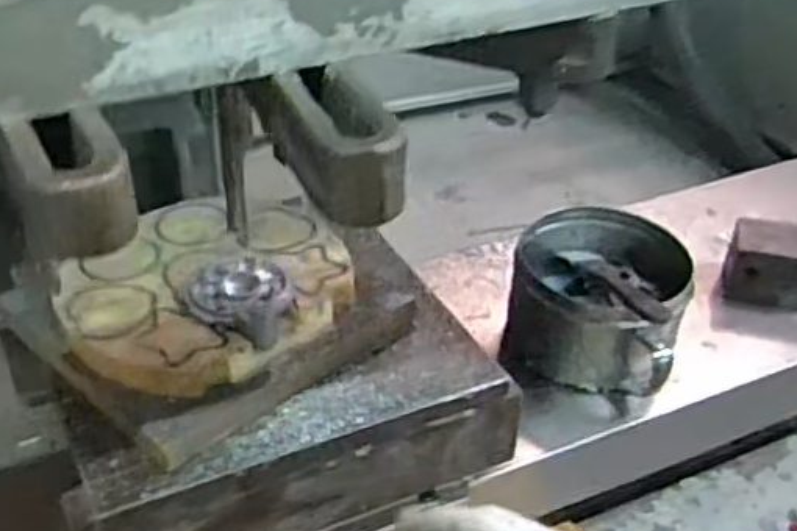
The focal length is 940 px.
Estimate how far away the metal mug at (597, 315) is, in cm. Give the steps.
Endpoints: (508, 296), (693, 296)
Actual size ≈ 14.6 cm
Apparent size = 693 - 508 = 185 px
Distance from the camera = focal length * actual size / apparent size = 940 * 14.6 / 185 = 74.2 cm
